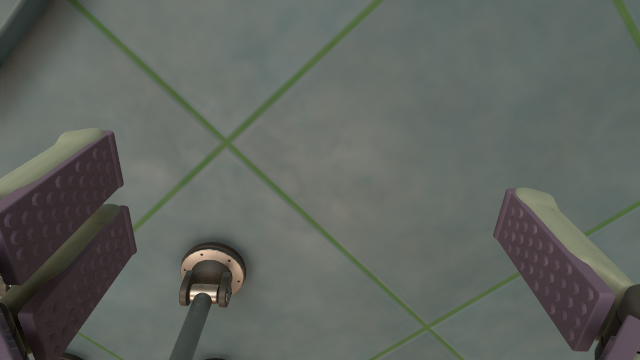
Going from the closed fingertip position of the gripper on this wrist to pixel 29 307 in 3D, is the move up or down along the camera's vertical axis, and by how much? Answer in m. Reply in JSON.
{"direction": "down", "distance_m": 0.022}

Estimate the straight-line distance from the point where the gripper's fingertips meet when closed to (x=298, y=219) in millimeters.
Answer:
459

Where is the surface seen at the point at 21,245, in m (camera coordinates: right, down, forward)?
(-0.063, 0.014, 0.087)

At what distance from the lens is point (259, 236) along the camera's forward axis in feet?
1.975

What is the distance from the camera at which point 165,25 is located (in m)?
0.468

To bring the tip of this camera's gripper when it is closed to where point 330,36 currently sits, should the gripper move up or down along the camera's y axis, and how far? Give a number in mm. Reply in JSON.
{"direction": "up", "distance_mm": 173}

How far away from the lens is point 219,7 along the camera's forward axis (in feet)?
1.505

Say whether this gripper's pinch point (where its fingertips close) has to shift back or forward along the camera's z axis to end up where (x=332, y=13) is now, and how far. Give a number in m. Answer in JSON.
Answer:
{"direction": "forward", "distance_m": 0.328}

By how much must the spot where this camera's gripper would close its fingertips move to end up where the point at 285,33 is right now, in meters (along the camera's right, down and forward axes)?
(-0.038, -0.177, 0.338)

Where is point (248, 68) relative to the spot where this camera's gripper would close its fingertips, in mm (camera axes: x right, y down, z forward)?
(-84, -141, 357)

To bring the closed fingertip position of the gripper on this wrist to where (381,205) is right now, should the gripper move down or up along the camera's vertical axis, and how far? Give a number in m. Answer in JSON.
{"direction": "down", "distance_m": 0.029}

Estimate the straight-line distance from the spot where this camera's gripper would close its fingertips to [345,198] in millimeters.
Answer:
441

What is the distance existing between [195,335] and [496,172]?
44.3cm

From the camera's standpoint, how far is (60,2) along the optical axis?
1.501 ft

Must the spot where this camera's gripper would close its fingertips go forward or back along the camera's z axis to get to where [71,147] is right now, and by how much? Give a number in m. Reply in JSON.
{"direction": "back", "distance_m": 0.026}

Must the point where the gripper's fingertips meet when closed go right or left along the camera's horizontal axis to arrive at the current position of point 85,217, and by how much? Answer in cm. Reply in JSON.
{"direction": "left", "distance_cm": 6.1}

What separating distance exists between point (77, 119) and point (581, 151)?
0.655 meters

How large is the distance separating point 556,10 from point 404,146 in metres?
0.226

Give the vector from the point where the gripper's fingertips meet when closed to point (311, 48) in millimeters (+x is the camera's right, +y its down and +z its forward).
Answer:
(-8, -162, 346)

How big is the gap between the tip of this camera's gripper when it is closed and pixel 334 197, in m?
0.439
